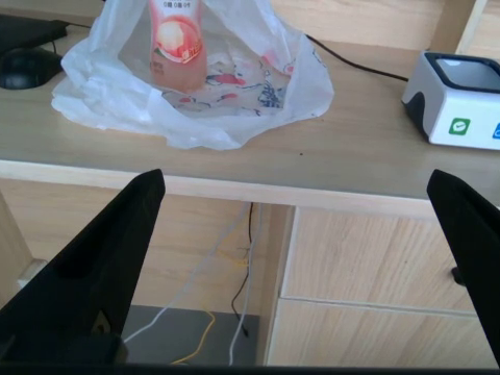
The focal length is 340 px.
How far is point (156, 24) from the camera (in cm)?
37.4
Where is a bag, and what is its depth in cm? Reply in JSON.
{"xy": [268, 90], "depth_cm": 38.9}
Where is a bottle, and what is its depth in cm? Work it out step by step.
Pixel: (177, 46)
Edge pixels: (151, 47), (203, 45)
Size in the image = √((203 - 151)² + (47 - 45)²) = 52 px
Physical size ≈ 6.0 cm
Depth = focal length · physical size / size in the image = 340 · 6.0 / 52 = 39.2 cm
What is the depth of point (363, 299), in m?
0.365
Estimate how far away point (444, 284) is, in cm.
34.5
